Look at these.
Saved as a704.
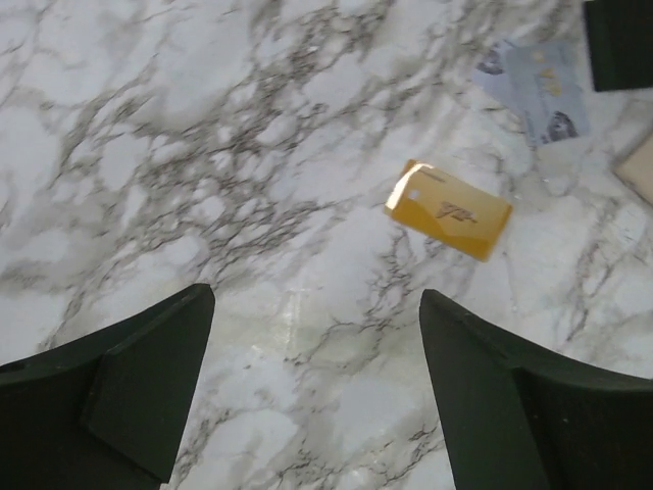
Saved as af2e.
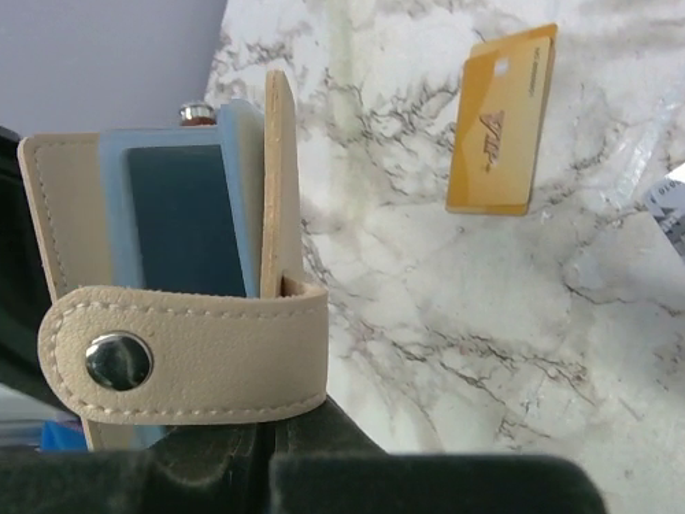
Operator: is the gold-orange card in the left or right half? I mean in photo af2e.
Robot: right
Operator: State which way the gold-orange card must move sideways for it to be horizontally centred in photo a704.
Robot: left
